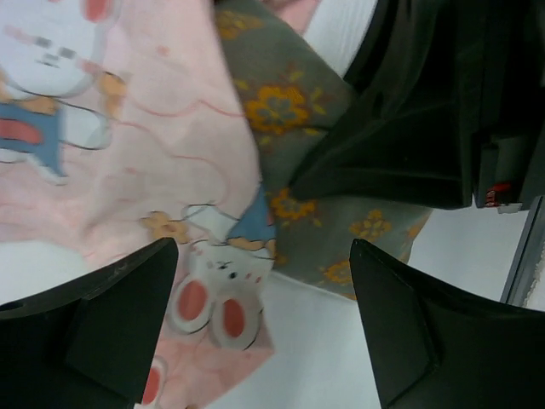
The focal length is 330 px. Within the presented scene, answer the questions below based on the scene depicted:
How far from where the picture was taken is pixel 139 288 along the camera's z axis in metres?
0.111

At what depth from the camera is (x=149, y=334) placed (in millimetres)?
120

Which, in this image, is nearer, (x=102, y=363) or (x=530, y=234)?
(x=102, y=363)

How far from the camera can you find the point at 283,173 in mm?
155

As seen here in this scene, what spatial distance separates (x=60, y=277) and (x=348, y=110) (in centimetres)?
23.9

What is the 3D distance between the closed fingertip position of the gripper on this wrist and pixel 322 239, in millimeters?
48

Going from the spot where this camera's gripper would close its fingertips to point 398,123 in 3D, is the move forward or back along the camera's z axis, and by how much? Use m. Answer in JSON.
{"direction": "back", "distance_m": 0.035}

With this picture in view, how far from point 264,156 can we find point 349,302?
0.165m

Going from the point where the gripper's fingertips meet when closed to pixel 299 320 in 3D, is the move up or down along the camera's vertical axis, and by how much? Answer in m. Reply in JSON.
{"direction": "down", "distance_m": 0.073}

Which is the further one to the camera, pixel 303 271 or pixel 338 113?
pixel 303 271

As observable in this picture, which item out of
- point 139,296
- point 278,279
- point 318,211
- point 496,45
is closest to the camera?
point 496,45

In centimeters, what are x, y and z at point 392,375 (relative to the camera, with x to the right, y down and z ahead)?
(3.5, 4.9, 9.7)

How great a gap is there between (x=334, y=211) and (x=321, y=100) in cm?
6.2

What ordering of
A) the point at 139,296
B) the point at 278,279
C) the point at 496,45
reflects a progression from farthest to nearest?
the point at 278,279
the point at 139,296
the point at 496,45

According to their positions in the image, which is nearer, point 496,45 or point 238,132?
point 496,45

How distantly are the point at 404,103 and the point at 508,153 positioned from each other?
3.6 centimetres

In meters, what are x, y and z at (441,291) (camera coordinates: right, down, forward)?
(0.043, 0.021, 0.085)

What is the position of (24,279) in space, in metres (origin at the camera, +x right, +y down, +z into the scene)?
(-0.189, 0.053, 0.249)

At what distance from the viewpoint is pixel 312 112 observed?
5.22 inches

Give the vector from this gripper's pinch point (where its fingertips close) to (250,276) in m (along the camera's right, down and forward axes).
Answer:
(-0.008, 0.022, 0.042)

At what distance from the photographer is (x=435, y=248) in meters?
0.260

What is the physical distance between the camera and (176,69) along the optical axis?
0.130 m

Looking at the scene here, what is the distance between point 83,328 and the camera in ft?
0.261

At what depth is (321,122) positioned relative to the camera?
135 mm

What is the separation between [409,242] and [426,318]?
0.365 feet

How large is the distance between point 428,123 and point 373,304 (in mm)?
66

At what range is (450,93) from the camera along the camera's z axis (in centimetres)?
9.3
